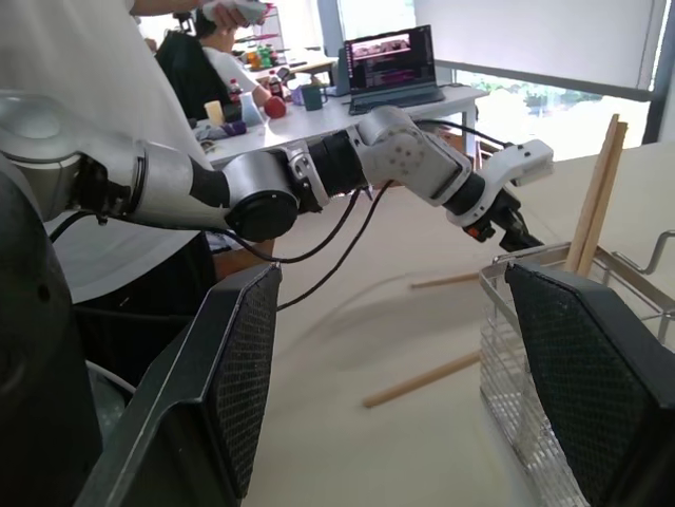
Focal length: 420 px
Query: Of the two, the surface at (335, 161) and the surface at (428, 270), which one is farther back?
Result: the surface at (428, 270)
Query: How much is the distance from the surface at (428, 270) to the surface at (335, 161)? Measure in cm.
Result: 22.1 cm
Query: Which one is farther, camera-wise: the surface at (129, 98) or the surface at (361, 407)?
Result: the surface at (129, 98)
